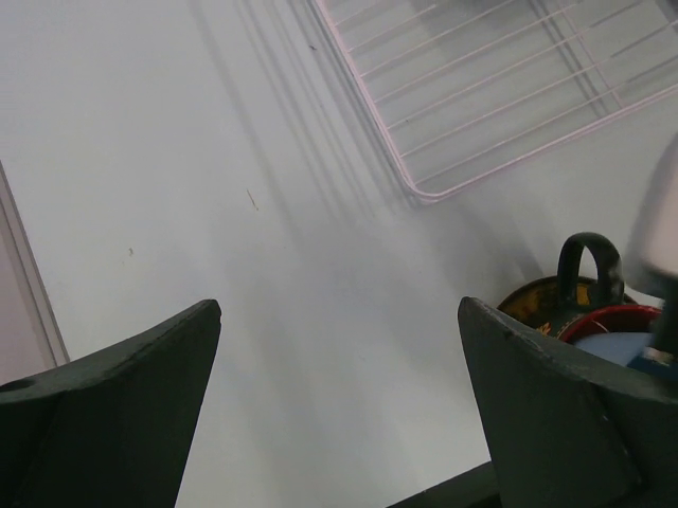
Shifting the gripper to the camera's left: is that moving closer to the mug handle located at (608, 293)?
No
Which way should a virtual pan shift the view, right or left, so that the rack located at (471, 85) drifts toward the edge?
Left
